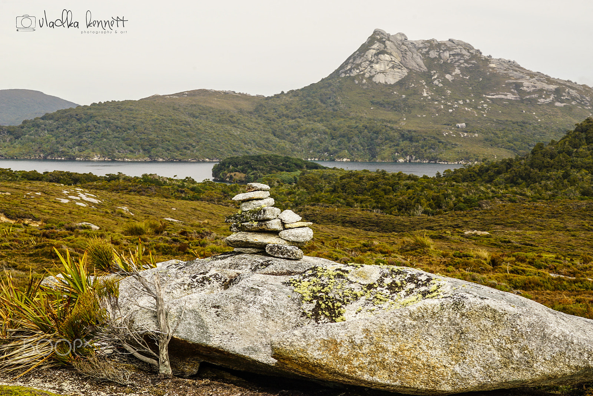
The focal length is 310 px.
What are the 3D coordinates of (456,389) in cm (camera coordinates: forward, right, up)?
(515, 267, -319)

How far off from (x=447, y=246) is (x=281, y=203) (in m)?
49.1

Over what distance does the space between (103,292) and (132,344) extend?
1.21 m

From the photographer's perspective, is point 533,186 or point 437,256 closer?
point 437,256

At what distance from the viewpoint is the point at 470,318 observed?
544 cm

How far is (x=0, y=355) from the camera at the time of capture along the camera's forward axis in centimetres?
559

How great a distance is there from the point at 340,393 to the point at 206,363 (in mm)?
2838

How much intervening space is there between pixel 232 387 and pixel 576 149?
321ft

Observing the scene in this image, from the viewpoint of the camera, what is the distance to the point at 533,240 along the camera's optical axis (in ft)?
105

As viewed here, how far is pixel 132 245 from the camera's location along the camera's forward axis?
1850cm

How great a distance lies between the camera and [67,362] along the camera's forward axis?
5.58 meters

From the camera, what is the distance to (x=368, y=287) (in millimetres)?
6879

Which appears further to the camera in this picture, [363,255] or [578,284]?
[363,255]

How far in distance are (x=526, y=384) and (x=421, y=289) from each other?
218 cm

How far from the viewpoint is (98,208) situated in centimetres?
3522

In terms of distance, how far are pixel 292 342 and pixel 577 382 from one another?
16.8 feet

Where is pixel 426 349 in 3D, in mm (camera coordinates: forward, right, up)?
(5320, 2233, -2620)

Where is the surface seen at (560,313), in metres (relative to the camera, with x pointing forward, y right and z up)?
(6.20, 5.31, -2.32)

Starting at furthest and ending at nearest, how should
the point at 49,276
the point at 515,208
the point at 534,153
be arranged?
the point at 534,153
the point at 515,208
the point at 49,276

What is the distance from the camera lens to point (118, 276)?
25.3 ft

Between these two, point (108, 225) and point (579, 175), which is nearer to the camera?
point (108, 225)

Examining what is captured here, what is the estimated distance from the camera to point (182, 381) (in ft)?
18.6

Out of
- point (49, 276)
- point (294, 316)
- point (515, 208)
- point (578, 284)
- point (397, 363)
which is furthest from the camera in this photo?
point (515, 208)
